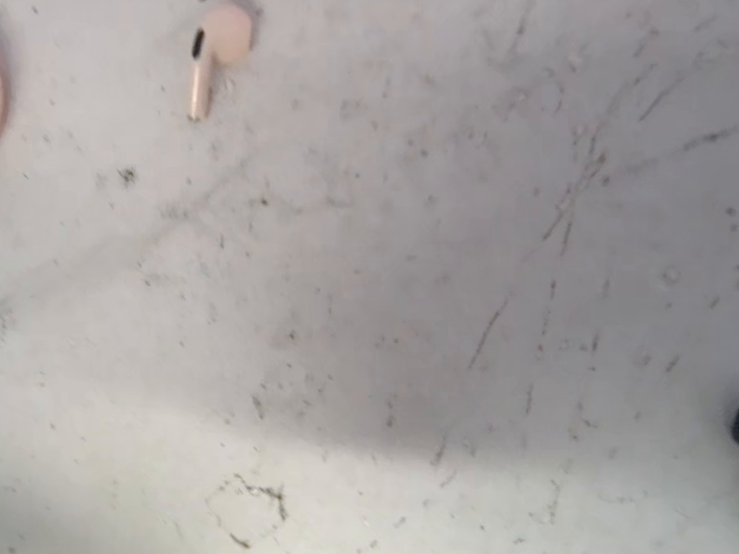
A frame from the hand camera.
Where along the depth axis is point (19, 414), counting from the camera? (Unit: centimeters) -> 17.1
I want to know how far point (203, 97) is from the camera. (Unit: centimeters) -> 17.4
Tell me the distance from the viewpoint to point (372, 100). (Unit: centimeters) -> 17.7
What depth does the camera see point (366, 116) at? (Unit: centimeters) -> 17.7
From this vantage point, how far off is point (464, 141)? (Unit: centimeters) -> 17.6
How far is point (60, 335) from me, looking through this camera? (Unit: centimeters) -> 17.4
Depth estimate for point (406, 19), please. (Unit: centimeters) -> 17.9
